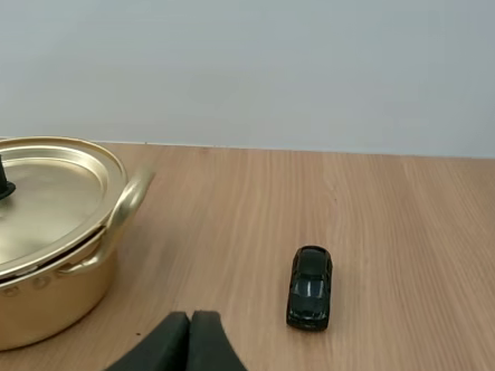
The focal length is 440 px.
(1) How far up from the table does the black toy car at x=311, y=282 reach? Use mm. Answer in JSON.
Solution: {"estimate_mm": 20}
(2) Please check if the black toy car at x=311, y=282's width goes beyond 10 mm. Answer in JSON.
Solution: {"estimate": true}
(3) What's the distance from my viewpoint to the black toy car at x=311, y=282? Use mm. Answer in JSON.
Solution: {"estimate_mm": 287}
